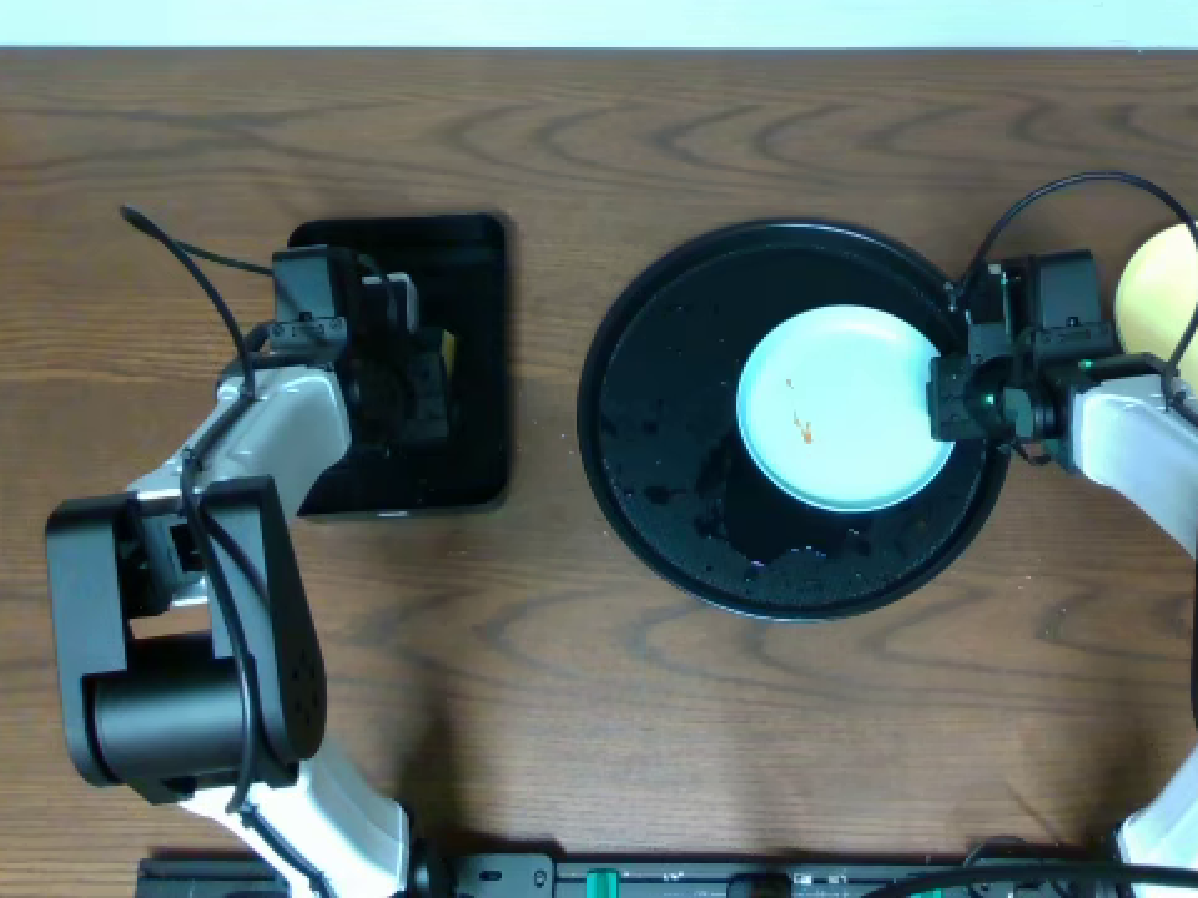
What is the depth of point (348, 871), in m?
0.623
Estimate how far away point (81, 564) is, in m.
0.475
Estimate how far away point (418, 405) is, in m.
0.859
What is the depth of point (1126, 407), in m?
0.631
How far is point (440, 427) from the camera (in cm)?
85.8
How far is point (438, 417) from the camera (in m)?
0.858
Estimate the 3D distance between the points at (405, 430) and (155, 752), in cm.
41.0
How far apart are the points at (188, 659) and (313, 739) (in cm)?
6.5
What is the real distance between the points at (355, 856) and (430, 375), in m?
0.363
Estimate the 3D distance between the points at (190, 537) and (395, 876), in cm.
27.5
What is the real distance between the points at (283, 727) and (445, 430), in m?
0.408
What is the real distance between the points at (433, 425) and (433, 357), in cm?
5.1
